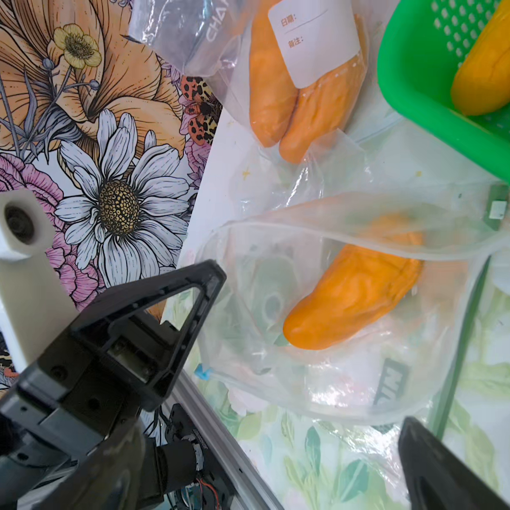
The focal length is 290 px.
viewer distance to the green basket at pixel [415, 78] (centimeters): 23.0
side offset from the jaws to the green basket (centimeters; use signs: + is left): -11.4
